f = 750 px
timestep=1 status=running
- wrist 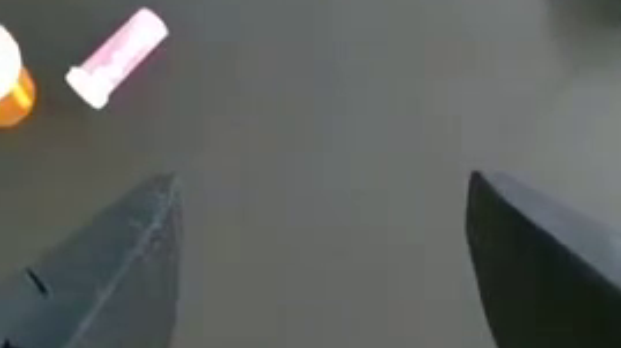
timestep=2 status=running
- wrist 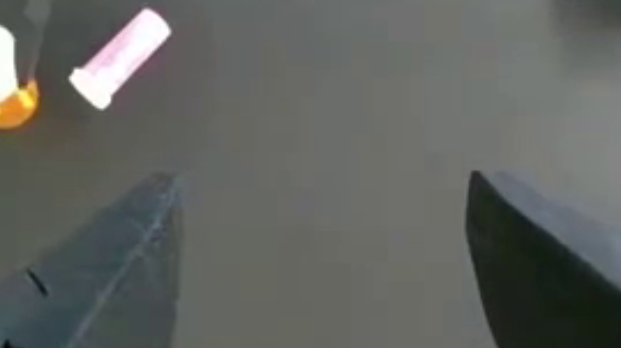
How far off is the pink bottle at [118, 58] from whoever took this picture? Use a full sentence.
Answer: In camera coordinates, the pink bottle at [118, 58] has a depth of 43.3cm.
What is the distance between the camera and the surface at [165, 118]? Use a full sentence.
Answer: The depth at the surface at [165, 118] is 45.0cm.
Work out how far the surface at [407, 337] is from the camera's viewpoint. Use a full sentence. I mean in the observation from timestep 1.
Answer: The surface at [407, 337] has a depth from the camera of 44.8cm.
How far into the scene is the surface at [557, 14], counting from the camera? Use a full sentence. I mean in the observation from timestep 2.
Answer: The depth at the surface at [557, 14] is 49.8cm.
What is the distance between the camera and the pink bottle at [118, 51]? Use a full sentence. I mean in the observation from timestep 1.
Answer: From the lens, the pink bottle at [118, 51] is about 43.4cm away.
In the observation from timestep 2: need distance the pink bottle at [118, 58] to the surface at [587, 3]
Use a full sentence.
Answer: Taking depth into account, the pink bottle at [118, 58] and the surface at [587, 3] are 30.9cm apart.
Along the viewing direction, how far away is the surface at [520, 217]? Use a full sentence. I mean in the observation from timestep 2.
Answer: Seen from the camera, the surface at [520, 217] lies at a depth of 9.1cm.
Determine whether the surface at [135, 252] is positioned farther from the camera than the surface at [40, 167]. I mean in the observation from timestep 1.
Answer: No
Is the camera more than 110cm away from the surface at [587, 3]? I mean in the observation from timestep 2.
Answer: No
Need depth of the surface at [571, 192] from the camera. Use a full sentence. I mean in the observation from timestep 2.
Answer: The camera is separated from the surface at [571, 192] by 47.7cm.
